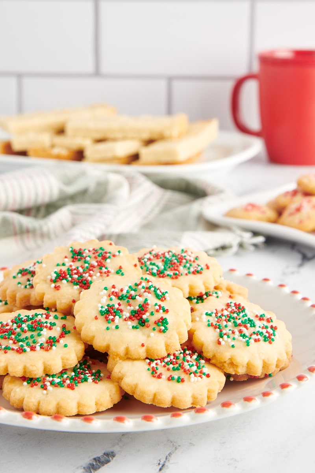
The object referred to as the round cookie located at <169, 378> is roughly 5.4cm long.
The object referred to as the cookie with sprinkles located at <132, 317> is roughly 5.8cm long.
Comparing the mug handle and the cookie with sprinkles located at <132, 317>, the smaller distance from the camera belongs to the cookie with sprinkles.
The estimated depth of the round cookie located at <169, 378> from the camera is 43.8cm.
